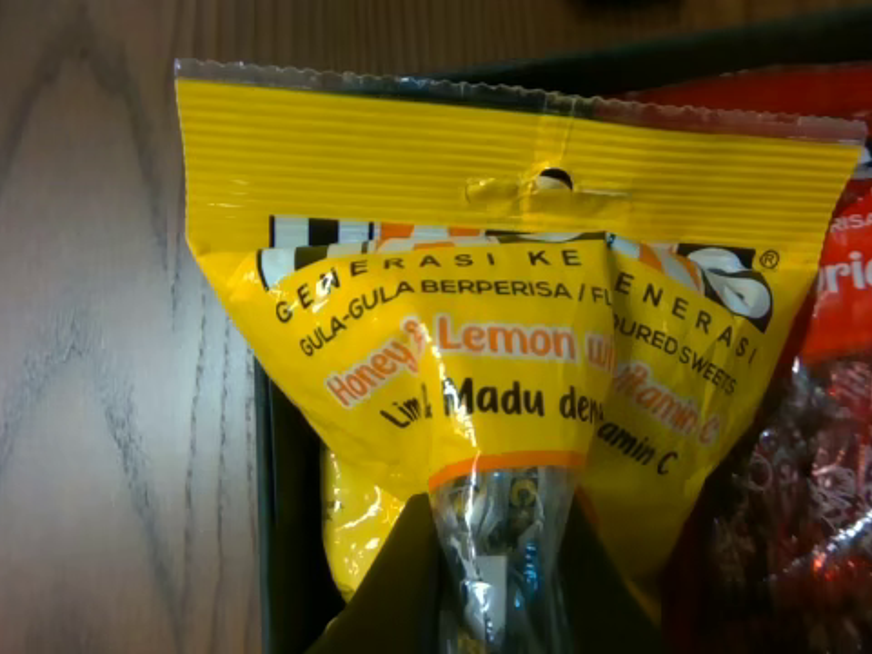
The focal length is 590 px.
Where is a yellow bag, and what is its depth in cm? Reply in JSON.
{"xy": [484, 338], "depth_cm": 8.5}
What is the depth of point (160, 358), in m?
0.191
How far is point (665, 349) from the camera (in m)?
0.101
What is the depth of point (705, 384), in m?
0.104
